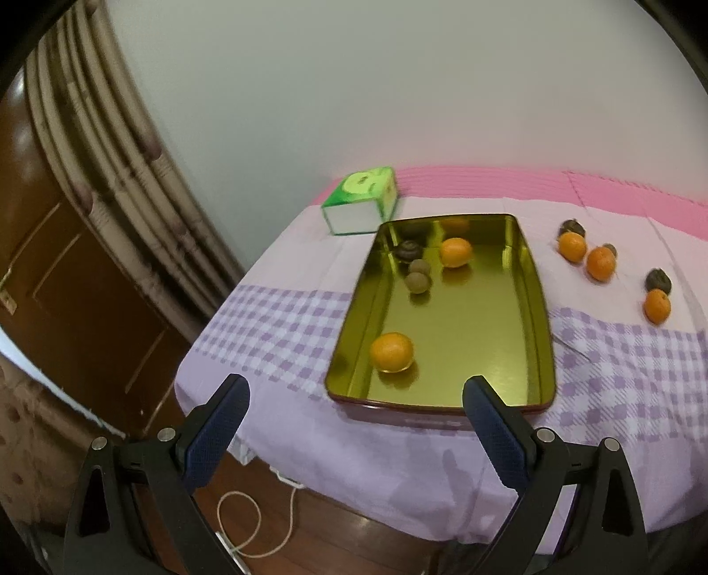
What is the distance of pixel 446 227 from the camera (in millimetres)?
317

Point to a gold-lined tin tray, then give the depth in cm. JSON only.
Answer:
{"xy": [527, 310], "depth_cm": 23.7}

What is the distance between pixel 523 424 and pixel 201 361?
0.384 metres

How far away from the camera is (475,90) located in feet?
1.195

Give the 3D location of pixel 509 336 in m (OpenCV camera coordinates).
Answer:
(0.146, 0.036, 0.227)

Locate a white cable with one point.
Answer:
[255,517]

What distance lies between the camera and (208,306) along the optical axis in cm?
106.8

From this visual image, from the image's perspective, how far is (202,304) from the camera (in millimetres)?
1034

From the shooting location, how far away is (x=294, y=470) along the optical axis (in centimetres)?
20.9

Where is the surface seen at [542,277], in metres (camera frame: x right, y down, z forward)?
(0.214, -0.025, 0.257)

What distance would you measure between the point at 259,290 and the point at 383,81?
475 mm

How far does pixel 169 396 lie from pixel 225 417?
1329 millimetres

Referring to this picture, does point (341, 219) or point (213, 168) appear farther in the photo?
point (213, 168)

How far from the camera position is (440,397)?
21.3 centimetres

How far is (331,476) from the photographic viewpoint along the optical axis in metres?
0.190

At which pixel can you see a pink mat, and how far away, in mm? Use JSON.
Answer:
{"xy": [575, 186], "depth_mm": 349}

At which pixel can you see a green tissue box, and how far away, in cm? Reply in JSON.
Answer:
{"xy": [361, 199], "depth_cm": 38.3}

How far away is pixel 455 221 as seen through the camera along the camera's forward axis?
306mm

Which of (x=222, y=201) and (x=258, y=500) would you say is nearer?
(x=258, y=500)

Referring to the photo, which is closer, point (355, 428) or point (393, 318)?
point (355, 428)

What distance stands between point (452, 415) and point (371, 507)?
99mm

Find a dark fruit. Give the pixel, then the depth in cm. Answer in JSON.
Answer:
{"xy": [407, 251], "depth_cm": 32.3}
